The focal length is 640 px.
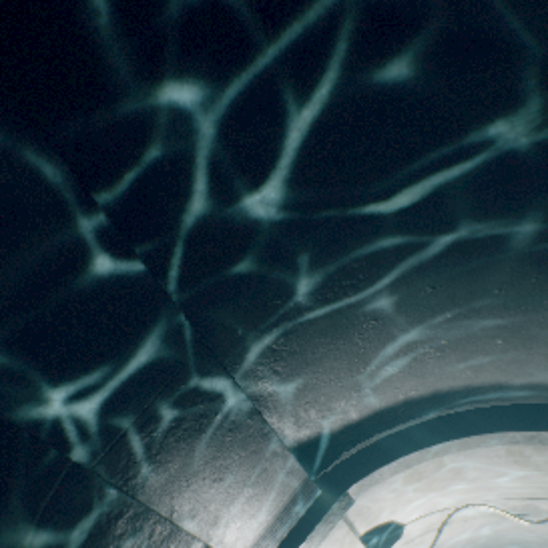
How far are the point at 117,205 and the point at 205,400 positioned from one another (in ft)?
3.78

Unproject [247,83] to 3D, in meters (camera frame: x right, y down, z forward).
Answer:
(-0.09, -0.66, 2.54)

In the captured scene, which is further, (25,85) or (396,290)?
(396,290)

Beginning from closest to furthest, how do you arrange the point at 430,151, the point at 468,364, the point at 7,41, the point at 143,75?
the point at 7,41
the point at 143,75
the point at 430,151
the point at 468,364

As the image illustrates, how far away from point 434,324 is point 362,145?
57.1 inches

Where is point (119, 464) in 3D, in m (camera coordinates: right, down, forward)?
(-0.74, 0.92, 2.96)

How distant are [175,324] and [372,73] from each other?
1.29m

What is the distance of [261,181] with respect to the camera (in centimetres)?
285

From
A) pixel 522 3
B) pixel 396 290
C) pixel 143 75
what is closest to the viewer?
pixel 143 75

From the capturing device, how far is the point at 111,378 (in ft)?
8.97

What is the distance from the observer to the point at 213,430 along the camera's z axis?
3402 millimetres

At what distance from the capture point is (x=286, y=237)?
3.11 m

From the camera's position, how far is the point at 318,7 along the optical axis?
241 centimetres

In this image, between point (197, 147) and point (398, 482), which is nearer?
point (197, 147)

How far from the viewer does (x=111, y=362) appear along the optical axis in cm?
270

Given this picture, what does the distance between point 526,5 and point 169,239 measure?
1.60 metres

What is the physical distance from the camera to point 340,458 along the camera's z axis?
4.79m

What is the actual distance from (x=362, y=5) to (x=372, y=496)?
4.30 meters

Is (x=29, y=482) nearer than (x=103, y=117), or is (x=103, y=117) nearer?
(x=103, y=117)

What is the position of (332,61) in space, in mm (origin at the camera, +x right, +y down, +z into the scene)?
(214, -740, 2562)

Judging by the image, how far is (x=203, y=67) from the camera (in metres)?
2.44

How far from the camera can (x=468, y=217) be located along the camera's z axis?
10.6 ft

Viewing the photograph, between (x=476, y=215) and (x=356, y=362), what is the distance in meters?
1.23
